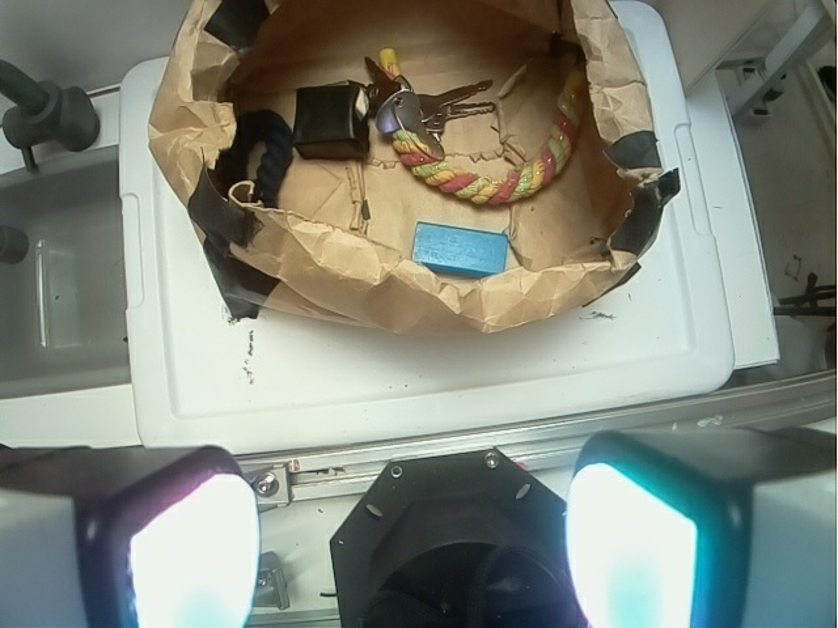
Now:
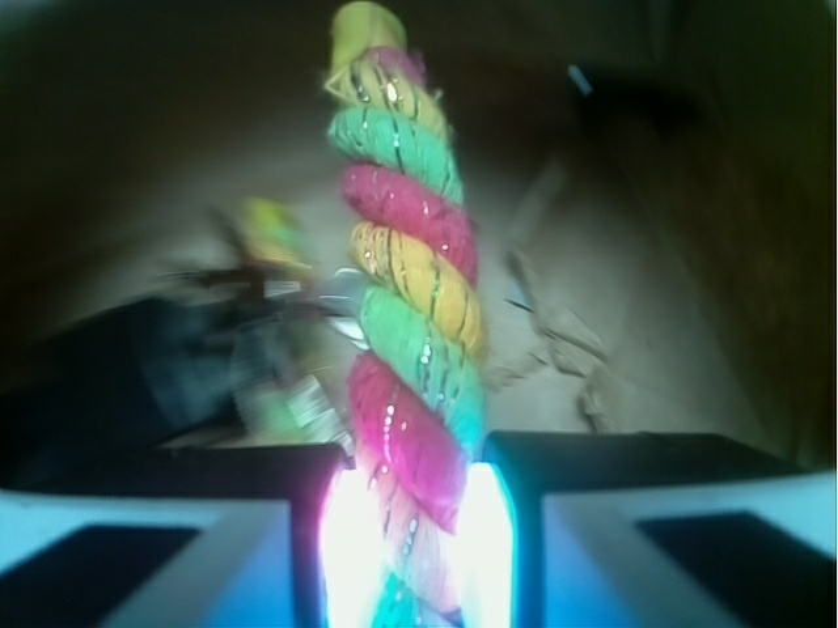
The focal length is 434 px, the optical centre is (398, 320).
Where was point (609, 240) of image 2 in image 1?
[545, 105]
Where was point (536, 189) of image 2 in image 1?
[519, 73]
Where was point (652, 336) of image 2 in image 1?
[548, 151]
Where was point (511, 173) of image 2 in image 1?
[510, 63]
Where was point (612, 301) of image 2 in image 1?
[536, 132]
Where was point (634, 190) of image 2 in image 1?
[565, 86]
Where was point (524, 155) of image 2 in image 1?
[519, 56]
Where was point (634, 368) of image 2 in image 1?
[535, 162]
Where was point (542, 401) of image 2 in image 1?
[490, 163]
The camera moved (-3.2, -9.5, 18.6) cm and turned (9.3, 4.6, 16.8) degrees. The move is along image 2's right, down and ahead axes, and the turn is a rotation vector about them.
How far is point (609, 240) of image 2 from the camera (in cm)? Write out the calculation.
Same point in image 1: (545, 105)
Lens distortion: small
Corrected for the turn = (545, 105) rotated by (-9.3, -4.6, -16.8) degrees = (447, 164)
Shift in x = 447 - 609 = -162 px
Pixels from centre = 447 - 398 = 49 px
Depth = (focal length × move right - pixels from centre × move ahead) / shift = (434 × (-3.2) - 49 × 18.6) / (-162) = (-1388.8 - 911.4) / (-162) = -2300.2 / (-162) = 14.2 cm
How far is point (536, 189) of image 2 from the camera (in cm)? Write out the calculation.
Same point in image 1: (519, 73)
Lens distortion: small
Corrected for the turn = (519, 73) rotated by (-9.3, -4.6, -16.8) degrees = (415, 144)
Shift in x = 415 - 536 = -121 px
Pixels from centre = 415 - 398 = 17 px
Depth = (focal length × move right - pixels from centre × move ahead) / shift = (434 × (-3.2) - 17 × 18.6) / (-121) = (-1388.8 - 316.2) / (-121) = -1705 / (-121) = 14.1 cm
